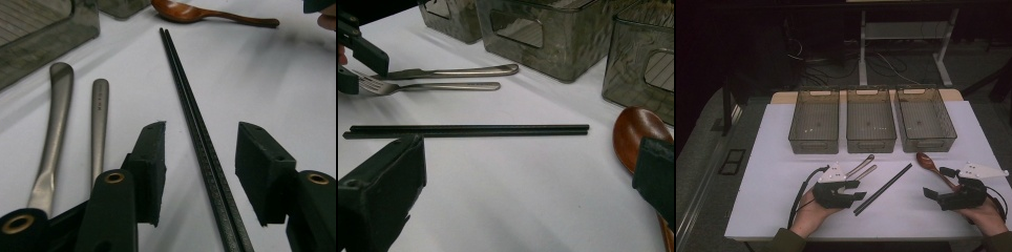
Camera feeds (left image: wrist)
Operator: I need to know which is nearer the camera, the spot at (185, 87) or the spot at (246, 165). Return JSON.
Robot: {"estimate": "spot at (246, 165)"}
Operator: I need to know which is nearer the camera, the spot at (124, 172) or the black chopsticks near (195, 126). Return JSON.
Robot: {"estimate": "spot at (124, 172)"}
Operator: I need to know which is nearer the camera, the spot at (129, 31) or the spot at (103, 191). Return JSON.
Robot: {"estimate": "spot at (103, 191)"}
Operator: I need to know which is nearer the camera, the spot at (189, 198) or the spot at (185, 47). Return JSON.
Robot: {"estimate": "spot at (189, 198)"}
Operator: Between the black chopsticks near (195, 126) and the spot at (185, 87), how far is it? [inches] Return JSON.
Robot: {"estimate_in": 1.8}
